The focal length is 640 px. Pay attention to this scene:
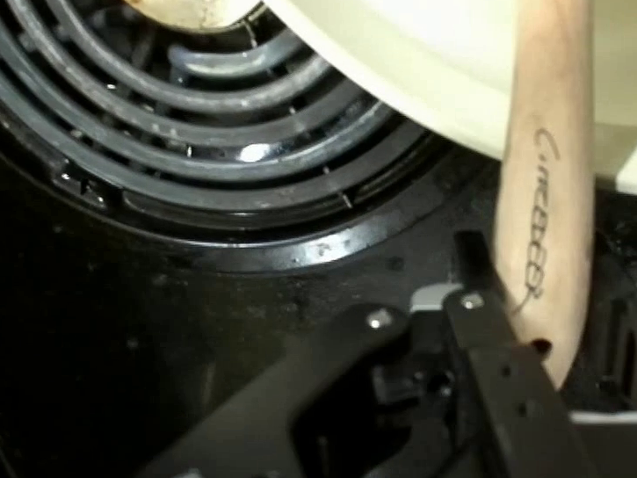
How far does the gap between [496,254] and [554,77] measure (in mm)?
41

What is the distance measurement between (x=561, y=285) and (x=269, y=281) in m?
0.142

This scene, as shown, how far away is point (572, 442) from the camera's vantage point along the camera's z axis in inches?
3.06

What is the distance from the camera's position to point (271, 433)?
0.094 metres

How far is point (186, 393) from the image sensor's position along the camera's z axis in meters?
0.288

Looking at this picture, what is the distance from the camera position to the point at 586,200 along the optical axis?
0.135 metres

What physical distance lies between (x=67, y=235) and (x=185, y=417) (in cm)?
9.3

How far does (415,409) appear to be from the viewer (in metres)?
0.121

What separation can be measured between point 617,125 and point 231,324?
0.170 meters

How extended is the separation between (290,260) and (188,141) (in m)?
0.058

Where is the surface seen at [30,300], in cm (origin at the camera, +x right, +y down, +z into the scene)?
(-11.4, 2.4, 28.1)

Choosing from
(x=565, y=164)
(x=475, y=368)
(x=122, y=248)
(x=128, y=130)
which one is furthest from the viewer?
(x=122, y=248)

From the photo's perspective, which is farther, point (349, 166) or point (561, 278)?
point (349, 166)

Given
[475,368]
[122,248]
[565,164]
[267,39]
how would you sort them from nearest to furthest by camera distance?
1. [475,368]
2. [565,164]
3. [267,39]
4. [122,248]

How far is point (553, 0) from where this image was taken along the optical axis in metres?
0.131

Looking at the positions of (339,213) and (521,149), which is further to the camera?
(339,213)

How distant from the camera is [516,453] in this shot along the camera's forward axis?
0.077 metres

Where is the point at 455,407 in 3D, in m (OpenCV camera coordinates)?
(0.024, 0.030, 0.113)

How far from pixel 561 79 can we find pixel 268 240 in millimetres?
137

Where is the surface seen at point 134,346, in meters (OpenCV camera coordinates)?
(-0.074, 0.044, 0.282)

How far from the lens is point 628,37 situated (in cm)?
16.8

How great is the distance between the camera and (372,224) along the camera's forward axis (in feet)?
0.770
